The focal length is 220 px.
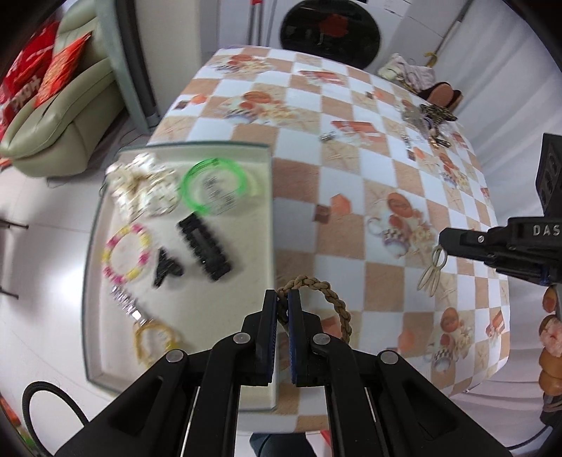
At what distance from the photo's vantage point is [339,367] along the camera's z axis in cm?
6.2

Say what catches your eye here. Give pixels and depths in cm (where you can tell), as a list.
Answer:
- white tray (175,146): 23.2 cm
- pink-and-yellow bead bracelet (126,254)
- sofa (59,115)
- washing machine (330,32)
- checkered tablecloth (351,175): 29.8 cm
- cream scrunchie (143,185): 22.0 cm

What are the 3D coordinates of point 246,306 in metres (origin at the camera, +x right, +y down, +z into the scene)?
(-0.039, 0.068, 0.215)

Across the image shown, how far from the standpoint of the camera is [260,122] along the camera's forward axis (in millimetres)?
304

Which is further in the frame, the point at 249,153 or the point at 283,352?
the point at 249,153

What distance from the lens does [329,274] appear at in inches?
9.68

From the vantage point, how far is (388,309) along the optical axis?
244 millimetres

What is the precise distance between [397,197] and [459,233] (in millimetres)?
186

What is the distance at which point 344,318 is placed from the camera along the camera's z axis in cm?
13.0

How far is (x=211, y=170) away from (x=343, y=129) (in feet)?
0.757

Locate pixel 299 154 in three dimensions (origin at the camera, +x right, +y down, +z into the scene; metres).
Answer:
(0.023, -0.124, 0.295)

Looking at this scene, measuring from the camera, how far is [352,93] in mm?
377

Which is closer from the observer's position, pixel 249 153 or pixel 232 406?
pixel 232 406

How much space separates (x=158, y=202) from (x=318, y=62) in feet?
1.624

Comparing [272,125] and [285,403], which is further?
[272,125]

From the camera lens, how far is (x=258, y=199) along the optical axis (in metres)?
0.257

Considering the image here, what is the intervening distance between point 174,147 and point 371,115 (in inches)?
14.49

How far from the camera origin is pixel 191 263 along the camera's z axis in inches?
8.52
